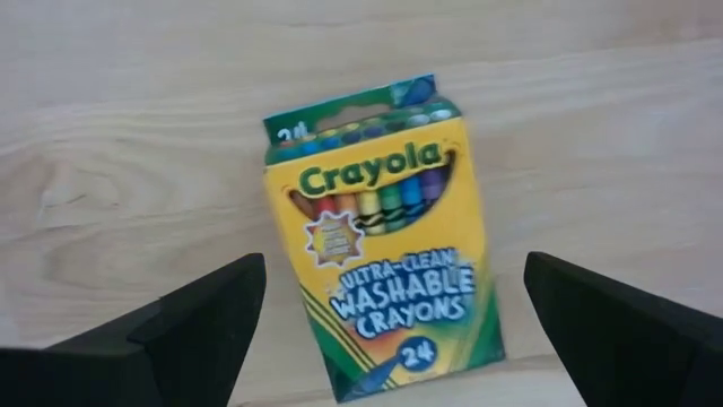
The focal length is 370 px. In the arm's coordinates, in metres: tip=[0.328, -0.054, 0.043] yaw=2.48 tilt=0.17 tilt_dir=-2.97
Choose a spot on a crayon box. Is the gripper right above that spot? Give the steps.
Crayon box: pixel (379, 231)
Where the gripper would land: (383, 241)
Offset right in the picture ≈ -0.002 m
Offset up in the picture ≈ 0.005 m
Picture right, in the arm's axes = (cos(yaw), sin(yaw)) = (cos(2.48), sin(2.48)) = (-0.789, 0.614)
Picture up, in the arm's axes = (-sin(yaw), cos(yaw)) = (-0.614, -0.789)
Move = offset right × picture right + offset up × picture up = -0.002 × (-0.789, 0.614) + 0.005 × (-0.614, -0.789) = (-0.001, -0.005) m
Goal = tip + move = (0.328, -0.054) + (-0.001, -0.005) = (0.327, -0.059) m
Length of the move = √((-0.001)² + (-0.005)²) = 0.005 m
Lined up (within 0.02 m)? 0.005 < 0.02, so yes
